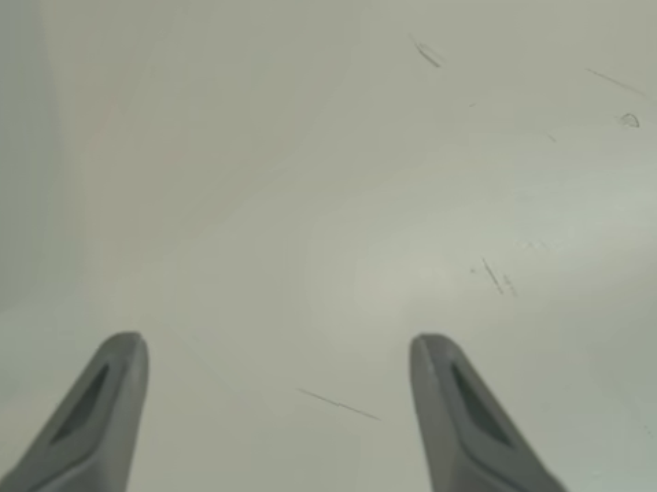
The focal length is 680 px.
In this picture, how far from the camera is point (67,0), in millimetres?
Roughly 740 millimetres from the viewpoint.

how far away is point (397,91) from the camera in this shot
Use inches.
The camera is 26.6 inches from point (397,91).

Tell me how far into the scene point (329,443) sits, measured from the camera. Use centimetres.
Depth: 45.5 centimetres.

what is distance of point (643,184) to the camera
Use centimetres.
It's about 61.9 centimetres away.

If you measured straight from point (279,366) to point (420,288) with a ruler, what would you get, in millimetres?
roughly 129 millimetres

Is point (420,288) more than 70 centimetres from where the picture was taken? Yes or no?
no

